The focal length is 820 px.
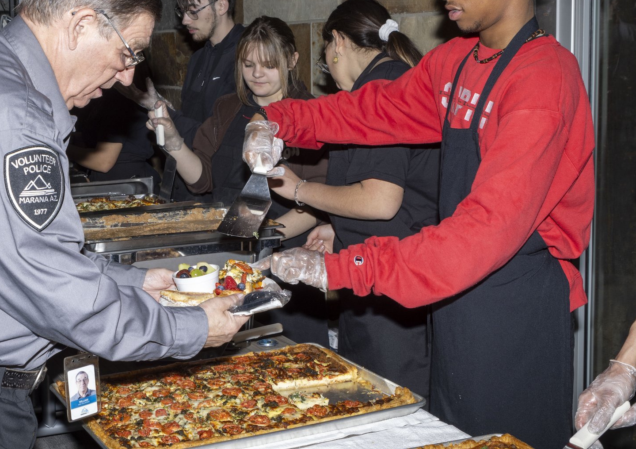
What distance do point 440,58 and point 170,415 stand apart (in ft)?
3.84

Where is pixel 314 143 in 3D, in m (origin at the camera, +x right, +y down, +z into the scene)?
(-0.01, -0.26, 2.58)

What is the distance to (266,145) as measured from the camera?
2.41 m

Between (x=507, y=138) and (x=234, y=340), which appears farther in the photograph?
(x=234, y=340)

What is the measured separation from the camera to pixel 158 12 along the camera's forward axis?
1.70 meters

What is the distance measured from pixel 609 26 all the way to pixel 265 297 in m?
1.55

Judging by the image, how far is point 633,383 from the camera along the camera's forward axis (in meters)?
1.67

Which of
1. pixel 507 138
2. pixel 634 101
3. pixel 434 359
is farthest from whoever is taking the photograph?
pixel 634 101

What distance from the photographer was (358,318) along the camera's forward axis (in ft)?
9.33

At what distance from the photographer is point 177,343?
1632 millimetres

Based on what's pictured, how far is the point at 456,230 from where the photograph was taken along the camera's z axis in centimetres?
176

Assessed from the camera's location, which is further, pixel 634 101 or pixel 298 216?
pixel 298 216

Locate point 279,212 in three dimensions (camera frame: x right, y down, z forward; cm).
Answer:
(-16, -5, 340)

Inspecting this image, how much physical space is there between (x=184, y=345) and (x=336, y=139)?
1.06 meters

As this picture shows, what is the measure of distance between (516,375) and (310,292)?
144 centimetres

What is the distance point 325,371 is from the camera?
7.19ft

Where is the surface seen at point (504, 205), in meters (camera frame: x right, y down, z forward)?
(0.39, -0.04, 1.75)

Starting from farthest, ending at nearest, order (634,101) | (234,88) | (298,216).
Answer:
(234,88) > (298,216) > (634,101)

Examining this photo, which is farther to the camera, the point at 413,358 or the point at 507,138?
the point at 413,358

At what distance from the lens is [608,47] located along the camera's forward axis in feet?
8.75

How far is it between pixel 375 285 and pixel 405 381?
3.38 ft

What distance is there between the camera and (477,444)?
174 centimetres

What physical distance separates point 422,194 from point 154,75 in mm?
3427
